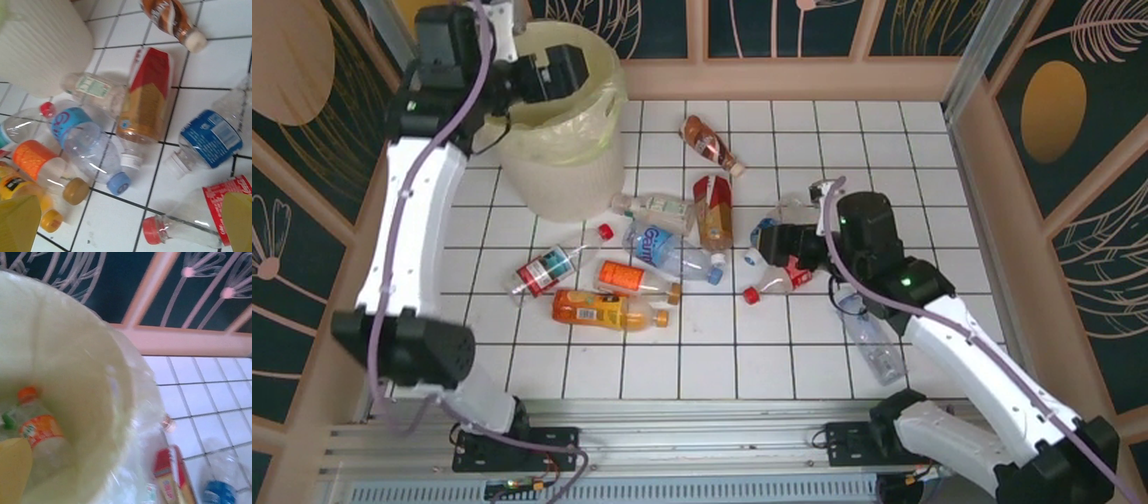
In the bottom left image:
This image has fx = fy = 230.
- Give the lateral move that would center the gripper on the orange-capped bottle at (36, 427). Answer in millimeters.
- left 160 millimeters
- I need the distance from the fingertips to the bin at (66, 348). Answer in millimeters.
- about 234 millimeters
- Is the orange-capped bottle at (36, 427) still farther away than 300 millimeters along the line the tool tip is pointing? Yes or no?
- no
